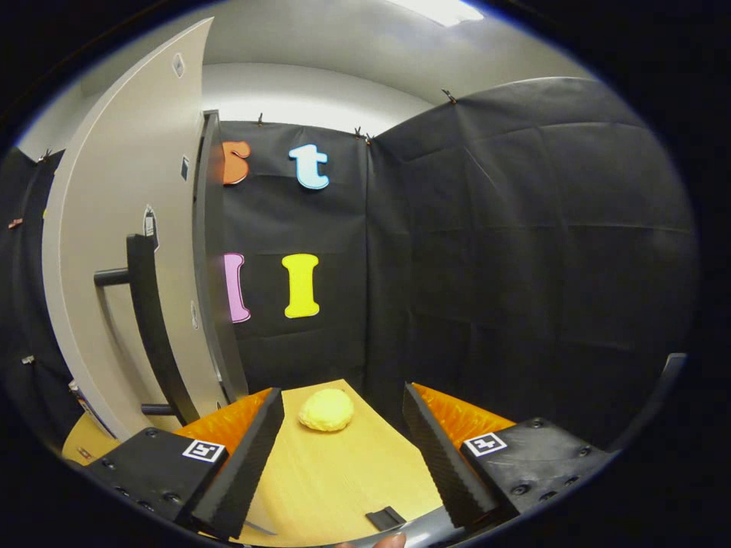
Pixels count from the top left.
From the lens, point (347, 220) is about 1124 mm away.
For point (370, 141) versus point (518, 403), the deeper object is point (370, 141).
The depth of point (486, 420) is 84 mm.
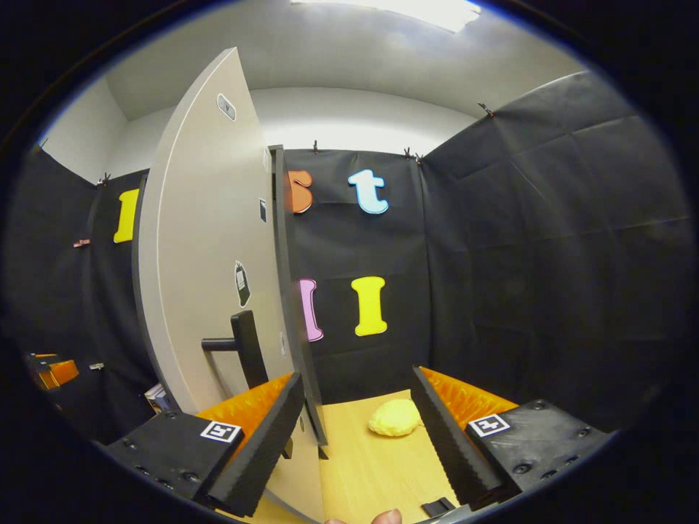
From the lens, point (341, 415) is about 659 mm away.
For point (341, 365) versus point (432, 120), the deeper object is point (432, 120).
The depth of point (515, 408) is 67 mm.
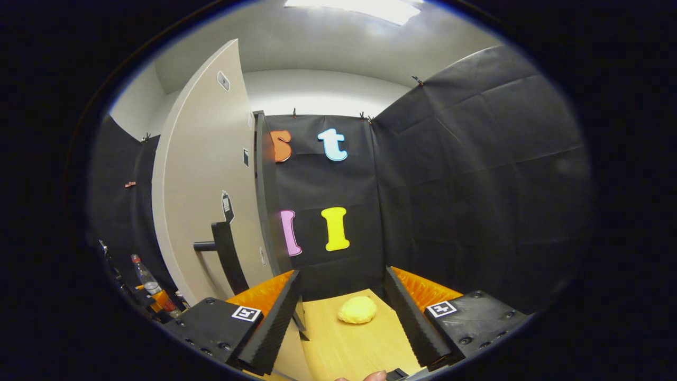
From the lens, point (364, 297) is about 603 mm away.
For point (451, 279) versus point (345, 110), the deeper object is point (345, 110).
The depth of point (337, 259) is 1014 mm.
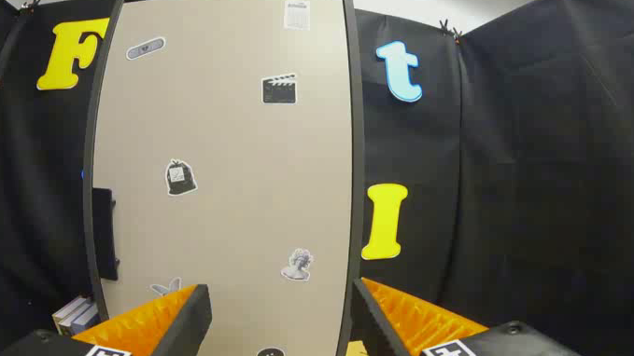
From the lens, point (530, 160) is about 686 mm away.
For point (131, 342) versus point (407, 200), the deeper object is point (407, 200).
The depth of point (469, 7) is 1219 mm.
